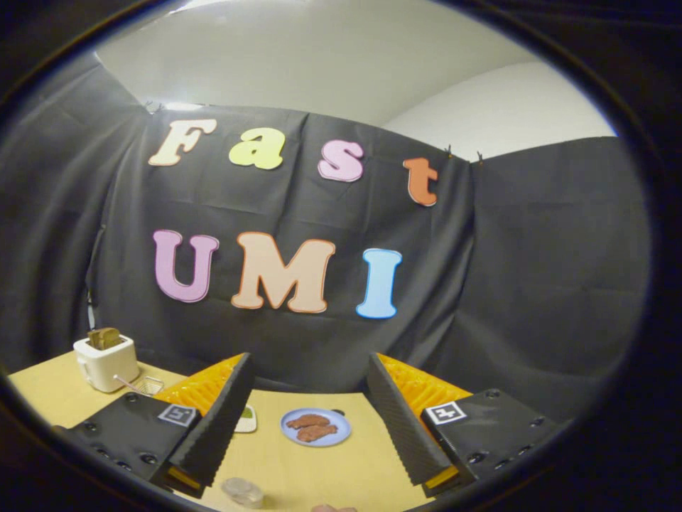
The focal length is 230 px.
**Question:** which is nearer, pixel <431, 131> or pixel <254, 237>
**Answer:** pixel <254, 237>

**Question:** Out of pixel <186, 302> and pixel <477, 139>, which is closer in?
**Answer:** pixel <186, 302>

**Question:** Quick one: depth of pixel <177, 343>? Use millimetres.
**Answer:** 707 mm

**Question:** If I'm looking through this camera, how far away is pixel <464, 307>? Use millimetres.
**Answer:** 836 mm

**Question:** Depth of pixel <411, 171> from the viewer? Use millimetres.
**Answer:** 910 mm

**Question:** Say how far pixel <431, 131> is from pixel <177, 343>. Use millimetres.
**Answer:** 1876 mm

